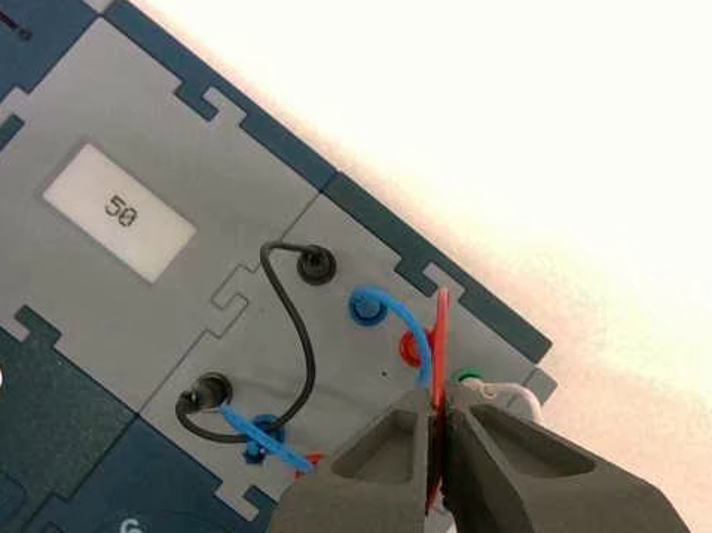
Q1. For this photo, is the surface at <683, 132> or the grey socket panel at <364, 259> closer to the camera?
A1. The grey socket panel at <364, 259>

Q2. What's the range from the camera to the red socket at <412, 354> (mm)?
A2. 227 mm

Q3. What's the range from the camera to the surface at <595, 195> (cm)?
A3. 33 cm

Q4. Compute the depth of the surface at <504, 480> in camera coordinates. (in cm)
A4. 8 cm

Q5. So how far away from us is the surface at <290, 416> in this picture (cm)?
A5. 23 cm

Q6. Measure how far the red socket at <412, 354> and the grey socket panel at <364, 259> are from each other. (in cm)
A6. 4 cm

